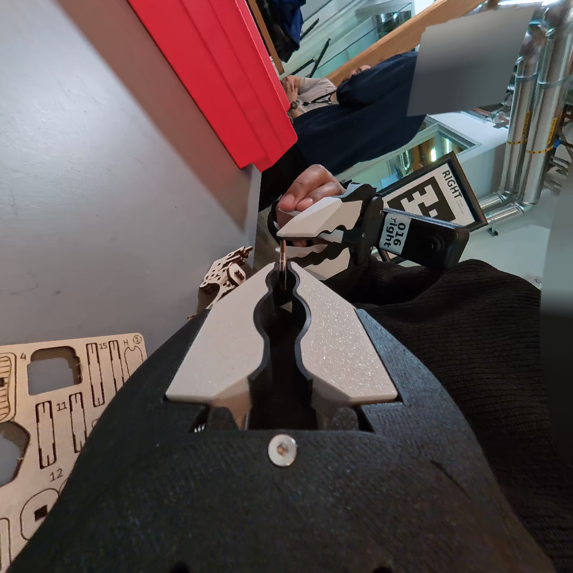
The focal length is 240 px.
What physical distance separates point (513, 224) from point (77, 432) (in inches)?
143.31

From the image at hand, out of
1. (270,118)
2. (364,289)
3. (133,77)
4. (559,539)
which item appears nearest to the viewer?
(559,539)

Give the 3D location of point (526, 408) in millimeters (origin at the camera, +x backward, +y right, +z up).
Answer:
(-206, 205, -104)

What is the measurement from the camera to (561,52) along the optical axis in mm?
1613

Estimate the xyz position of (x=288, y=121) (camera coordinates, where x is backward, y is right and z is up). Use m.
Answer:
(-0.331, 0.002, 0.227)

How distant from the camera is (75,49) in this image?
6.67 inches

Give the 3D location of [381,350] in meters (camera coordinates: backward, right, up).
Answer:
(-0.078, 0.031, -0.021)

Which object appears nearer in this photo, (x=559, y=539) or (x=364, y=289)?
(x=559, y=539)

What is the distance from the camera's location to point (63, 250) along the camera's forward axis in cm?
11.7

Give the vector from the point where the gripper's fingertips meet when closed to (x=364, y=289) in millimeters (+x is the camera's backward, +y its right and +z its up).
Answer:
(-268, 136, -19)

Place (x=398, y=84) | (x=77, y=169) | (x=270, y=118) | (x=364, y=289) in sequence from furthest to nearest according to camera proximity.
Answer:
1. (x=398, y=84)
2. (x=364, y=289)
3. (x=270, y=118)
4. (x=77, y=169)

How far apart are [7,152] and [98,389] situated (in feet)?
0.383

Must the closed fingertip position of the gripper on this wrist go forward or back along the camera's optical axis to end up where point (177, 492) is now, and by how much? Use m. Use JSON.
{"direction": "back", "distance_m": 0.108}

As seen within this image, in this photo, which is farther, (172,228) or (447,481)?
(172,228)

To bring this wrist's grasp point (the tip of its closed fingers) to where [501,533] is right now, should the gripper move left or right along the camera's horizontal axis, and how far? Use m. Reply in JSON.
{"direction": "right", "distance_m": 0.038}

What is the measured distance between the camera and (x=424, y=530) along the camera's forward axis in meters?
0.040

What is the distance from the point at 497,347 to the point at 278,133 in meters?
0.376

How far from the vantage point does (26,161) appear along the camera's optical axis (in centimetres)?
11.6

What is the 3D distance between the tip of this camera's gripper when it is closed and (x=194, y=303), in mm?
83

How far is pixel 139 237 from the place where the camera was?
16.1cm

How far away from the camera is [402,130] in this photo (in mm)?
1206

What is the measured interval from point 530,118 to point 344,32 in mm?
4345

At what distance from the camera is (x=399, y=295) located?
0.393m

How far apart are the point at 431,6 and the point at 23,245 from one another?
320.8 centimetres

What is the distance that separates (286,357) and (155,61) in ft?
1.193

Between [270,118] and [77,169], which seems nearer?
[77,169]

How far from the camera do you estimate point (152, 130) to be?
0.709 feet
